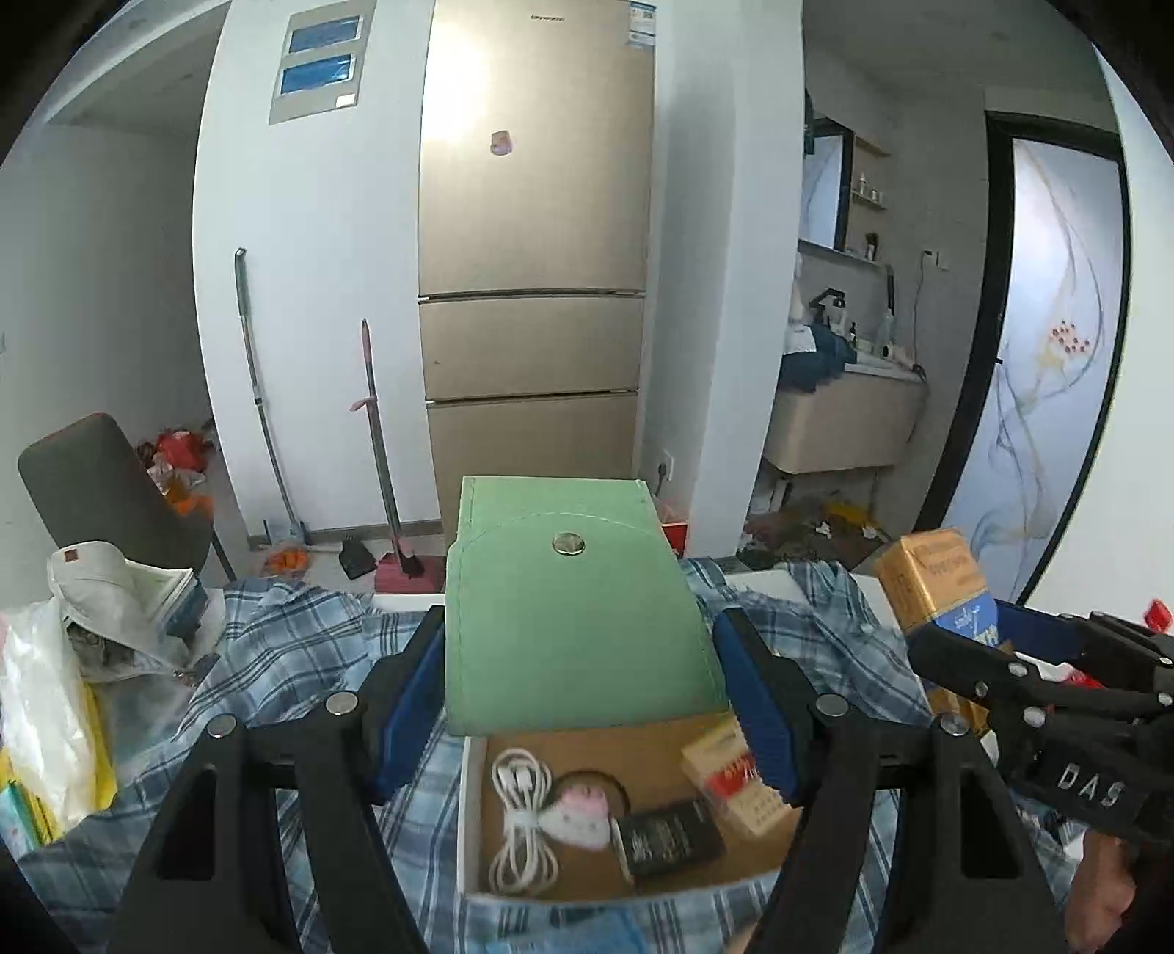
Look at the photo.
- Okay, so there's the green pouch. Is the blue plaid cloth at (295, 643) farther from the camera than that, or closer?
- Farther
- Hey, the place where the green pouch at (560, 634) is: how would the cardboard box at (931, 577) have to move to get there, in the camera's left/right, up/down and forward/back?
- Left: 13.7 centimeters, down: 0.4 centimeters, back: 2.1 centimeters
- Looking at this image, is the blue plaid cloth at (295, 643) placed to the right or the left of the green pouch?
- Left
- Is the green pouch thinner than 3 centimeters in width?
- No
